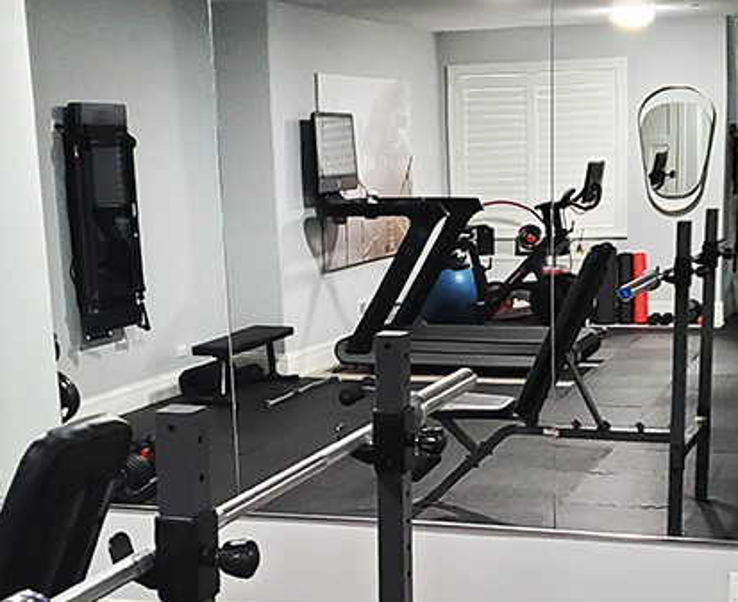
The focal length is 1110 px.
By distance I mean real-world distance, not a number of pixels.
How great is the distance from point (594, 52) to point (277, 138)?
0.93 metres

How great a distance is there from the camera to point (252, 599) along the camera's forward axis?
11.2 feet

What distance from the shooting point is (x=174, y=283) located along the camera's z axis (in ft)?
11.0

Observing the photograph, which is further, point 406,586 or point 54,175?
point 54,175

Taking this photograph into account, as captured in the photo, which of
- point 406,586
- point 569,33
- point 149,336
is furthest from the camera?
point 149,336

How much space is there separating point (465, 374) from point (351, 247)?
0.95 metres

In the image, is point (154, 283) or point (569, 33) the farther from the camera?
point (154, 283)

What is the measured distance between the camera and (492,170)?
3019 mm

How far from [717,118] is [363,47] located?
3.25ft

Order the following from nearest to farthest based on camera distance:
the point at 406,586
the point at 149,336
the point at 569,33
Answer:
the point at 406,586 < the point at 569,33 < the point at 149,336

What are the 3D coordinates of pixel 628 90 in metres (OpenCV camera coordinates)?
(0.69, -0.56, 2.88)

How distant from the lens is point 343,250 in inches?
124

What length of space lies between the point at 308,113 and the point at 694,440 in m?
1.40

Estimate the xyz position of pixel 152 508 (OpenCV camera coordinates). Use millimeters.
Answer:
(-665, 637, 3508)

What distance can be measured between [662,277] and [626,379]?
12.1 inches

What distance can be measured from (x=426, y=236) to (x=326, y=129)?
426 millimetres

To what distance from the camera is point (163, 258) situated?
11.1 feet

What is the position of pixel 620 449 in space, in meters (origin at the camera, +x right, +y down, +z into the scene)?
(0.68, 0.40, 3.00)

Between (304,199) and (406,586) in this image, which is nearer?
(406,586)

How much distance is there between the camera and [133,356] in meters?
3.42

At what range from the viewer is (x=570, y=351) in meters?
3.01

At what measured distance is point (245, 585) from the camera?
3424mm

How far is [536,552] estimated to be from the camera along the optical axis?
3096mm
